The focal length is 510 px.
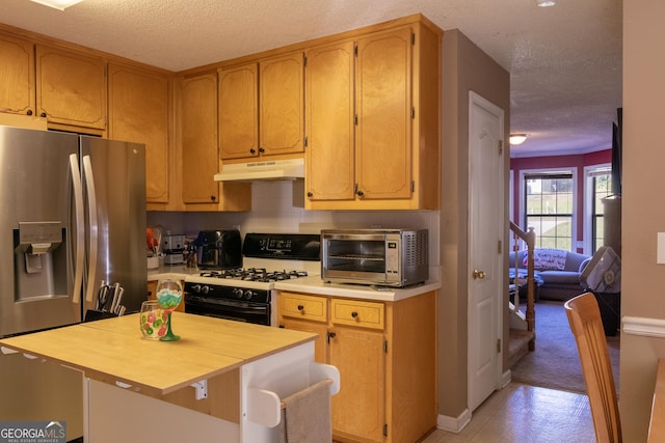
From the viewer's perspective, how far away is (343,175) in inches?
124

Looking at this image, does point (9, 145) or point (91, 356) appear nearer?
point (91, 356)

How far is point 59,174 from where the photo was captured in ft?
9.36

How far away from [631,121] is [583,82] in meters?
2.50

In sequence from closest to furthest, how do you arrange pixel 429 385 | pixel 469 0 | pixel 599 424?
pixel 599 424 < pixel 469 0 < pixel 429 385

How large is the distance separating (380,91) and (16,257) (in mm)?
2194

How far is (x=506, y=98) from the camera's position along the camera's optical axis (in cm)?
388

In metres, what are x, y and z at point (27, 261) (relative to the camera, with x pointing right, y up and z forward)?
(-1.64, -0.22, 2.75)

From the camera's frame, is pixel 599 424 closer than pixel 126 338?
Yes

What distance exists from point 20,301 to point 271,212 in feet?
5.84

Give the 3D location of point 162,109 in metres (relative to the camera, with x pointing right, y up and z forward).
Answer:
(-1.31, 0.87, 3.94)

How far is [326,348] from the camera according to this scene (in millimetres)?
2926

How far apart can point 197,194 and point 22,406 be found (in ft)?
5.93

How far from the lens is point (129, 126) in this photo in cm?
368

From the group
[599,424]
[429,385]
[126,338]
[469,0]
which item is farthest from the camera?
[429,385]

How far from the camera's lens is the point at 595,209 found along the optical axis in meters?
8.23

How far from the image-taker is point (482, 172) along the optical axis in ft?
11.4

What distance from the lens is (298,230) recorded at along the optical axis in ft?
12.4

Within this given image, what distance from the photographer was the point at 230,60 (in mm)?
3693

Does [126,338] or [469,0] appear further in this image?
[469,0]

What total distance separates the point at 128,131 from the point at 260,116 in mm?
976

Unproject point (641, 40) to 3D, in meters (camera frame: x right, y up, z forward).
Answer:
(1.18, 0.69, 1.94)

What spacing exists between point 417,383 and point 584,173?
6739mm
